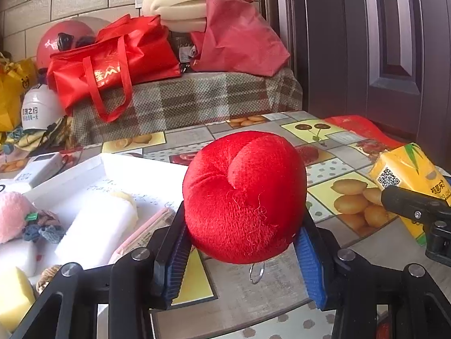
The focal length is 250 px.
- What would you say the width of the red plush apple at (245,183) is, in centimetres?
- around 5.1 cm
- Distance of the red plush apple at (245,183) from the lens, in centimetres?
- around 9.2 cm
